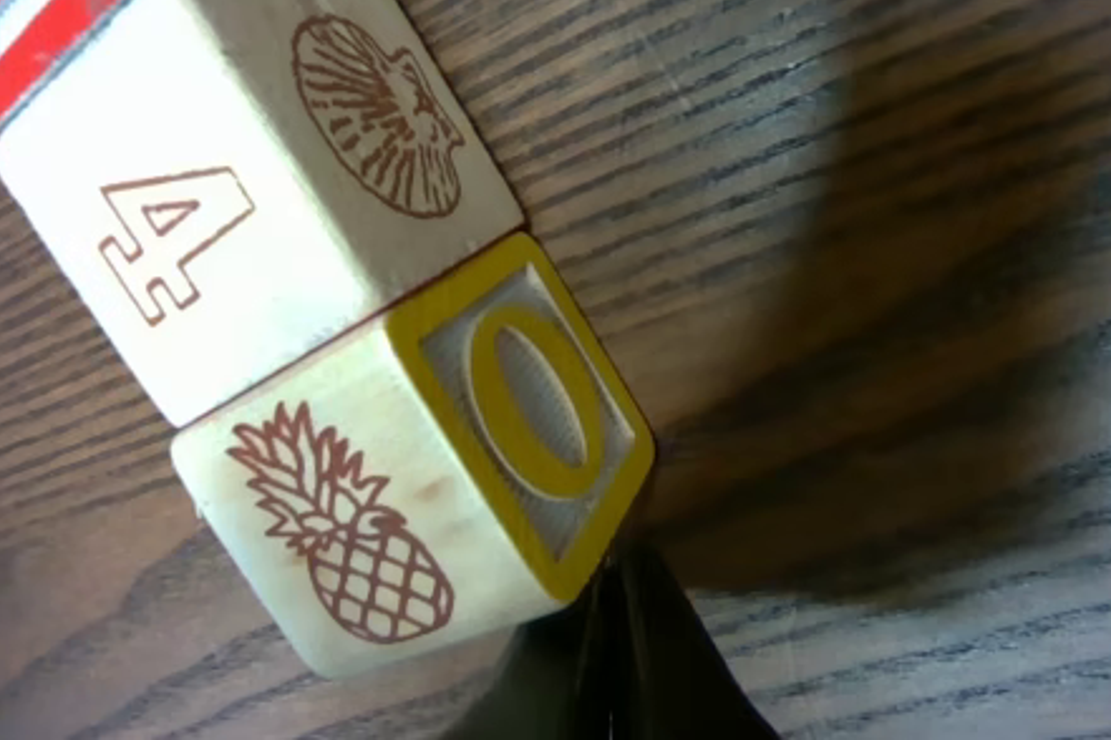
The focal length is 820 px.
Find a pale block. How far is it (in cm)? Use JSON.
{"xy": [416, 476], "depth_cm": 6.7}
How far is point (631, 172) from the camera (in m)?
0.087
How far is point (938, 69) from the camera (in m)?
0.074
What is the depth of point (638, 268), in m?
0.090
